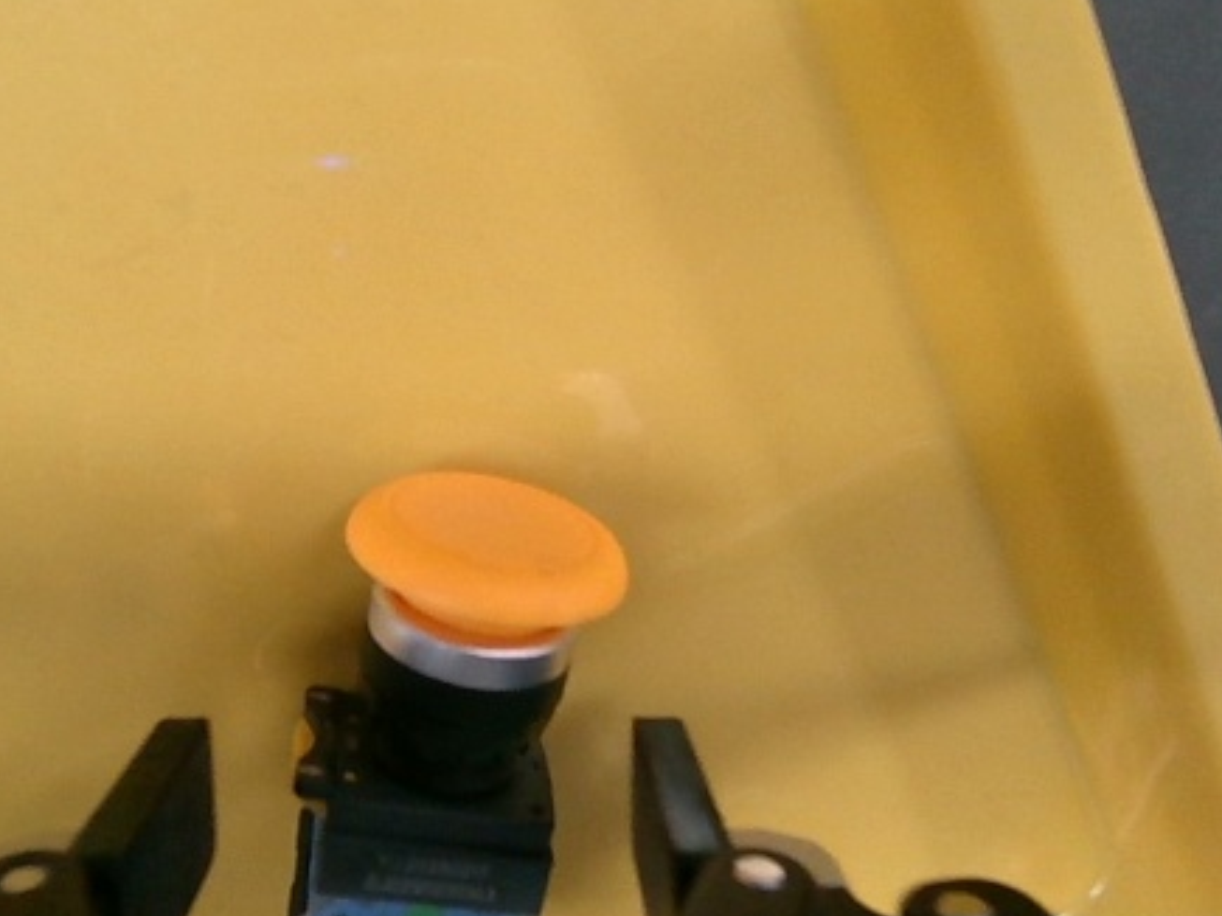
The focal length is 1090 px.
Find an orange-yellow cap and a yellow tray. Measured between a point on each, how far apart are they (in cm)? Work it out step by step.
Orange-yellow cap: pixel (495, 557), depth ~ 14.0 cm
Yellow tray: pixel (209, 130), depth ~ 15.2 cm
Offset in the image plane ~ 7.0 cm
Depth offset = 15.2 - 14.0 = 1.2 cm
Total distance = sqrt(offset in the image plane**2 + depth offset**2) = sqrt(7.0**2 + 1.2**2) = 7.1 cm
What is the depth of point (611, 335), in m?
0.165
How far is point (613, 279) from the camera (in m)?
0.163
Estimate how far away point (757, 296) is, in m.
0.165
